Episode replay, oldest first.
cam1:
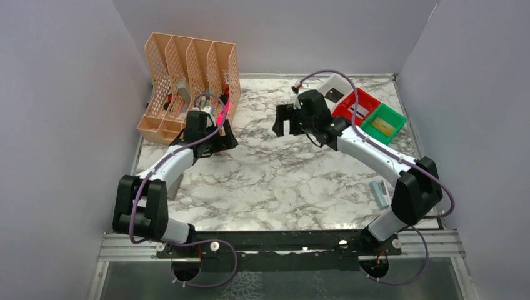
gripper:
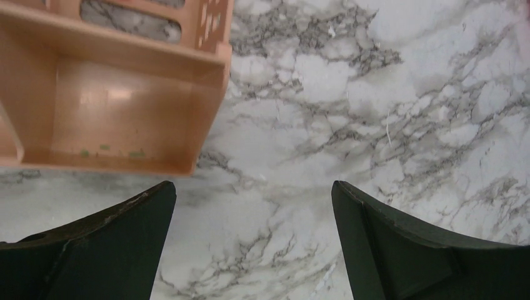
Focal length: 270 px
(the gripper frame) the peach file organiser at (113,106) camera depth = 0.176 m
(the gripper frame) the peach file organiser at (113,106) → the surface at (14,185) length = 0.074 m
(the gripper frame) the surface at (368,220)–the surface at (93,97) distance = 0.174 m
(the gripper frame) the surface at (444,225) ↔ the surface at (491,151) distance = 0.123 m
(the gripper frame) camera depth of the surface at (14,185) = 0.163 m
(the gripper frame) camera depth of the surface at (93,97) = 0.170 m
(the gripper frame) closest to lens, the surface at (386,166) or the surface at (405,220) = the surface at (405,220)
